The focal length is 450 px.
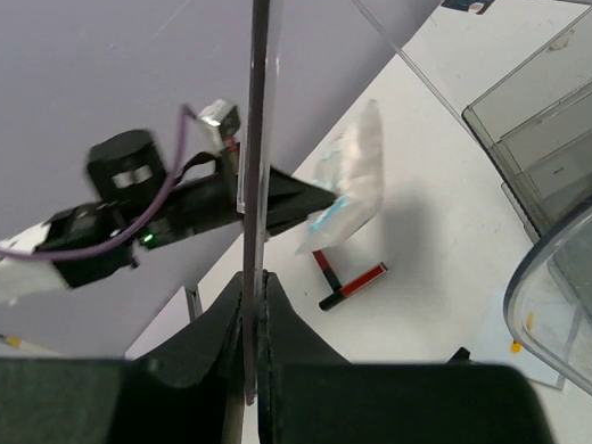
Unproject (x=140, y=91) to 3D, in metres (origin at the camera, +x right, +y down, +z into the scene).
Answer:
(-0.248, -0.207, 0.701)

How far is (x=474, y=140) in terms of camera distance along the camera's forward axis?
553 mm

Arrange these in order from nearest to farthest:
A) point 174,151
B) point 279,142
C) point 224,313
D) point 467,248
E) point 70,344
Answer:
1. point 224,313
2. point 467,248
3. point 174,151
4. point 279,142
5. point 70,344

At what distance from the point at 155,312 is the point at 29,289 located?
517 millimetres

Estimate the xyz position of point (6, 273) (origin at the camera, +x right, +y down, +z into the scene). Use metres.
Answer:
(-0.280, 0.050, 0.415)

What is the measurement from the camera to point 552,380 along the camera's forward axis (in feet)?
1.19

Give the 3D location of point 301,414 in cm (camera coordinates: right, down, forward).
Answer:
(0.0, 1.4, 3.1)

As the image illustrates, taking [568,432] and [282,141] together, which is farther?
[282,141]

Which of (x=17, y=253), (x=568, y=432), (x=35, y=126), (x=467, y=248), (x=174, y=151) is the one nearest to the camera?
(x=568, y=432)

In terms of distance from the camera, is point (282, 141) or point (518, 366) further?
point (282, 141)

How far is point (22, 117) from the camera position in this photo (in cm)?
66.0

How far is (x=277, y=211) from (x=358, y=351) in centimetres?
20.2

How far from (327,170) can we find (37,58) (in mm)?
468

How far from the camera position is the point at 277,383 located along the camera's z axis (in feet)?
0.11

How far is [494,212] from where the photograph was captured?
0.48 metres

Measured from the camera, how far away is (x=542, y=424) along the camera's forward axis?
33 millimetres

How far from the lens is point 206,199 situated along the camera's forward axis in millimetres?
438

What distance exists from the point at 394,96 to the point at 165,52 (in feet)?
1.20

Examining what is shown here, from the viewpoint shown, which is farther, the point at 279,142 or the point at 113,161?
the point at 279,142

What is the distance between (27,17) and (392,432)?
29.24 inches

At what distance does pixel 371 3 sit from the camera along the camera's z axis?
75.1 centimetres

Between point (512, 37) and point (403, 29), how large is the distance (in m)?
0.24

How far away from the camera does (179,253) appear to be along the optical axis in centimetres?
87.6
